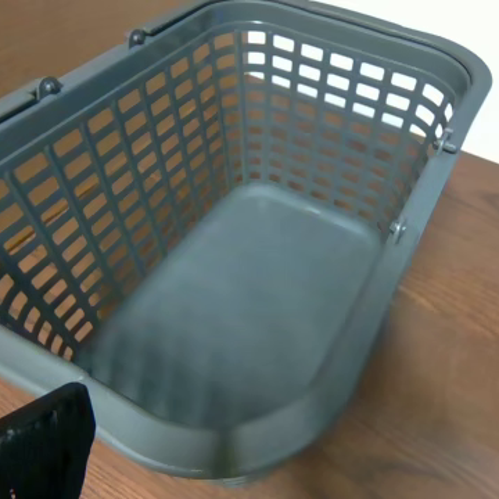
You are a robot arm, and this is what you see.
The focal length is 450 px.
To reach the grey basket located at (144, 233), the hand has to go left.
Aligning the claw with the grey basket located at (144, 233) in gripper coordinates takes 0.178 metres to the left and 0.132 metres down.
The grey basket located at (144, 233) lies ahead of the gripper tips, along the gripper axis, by 0.387 metres.
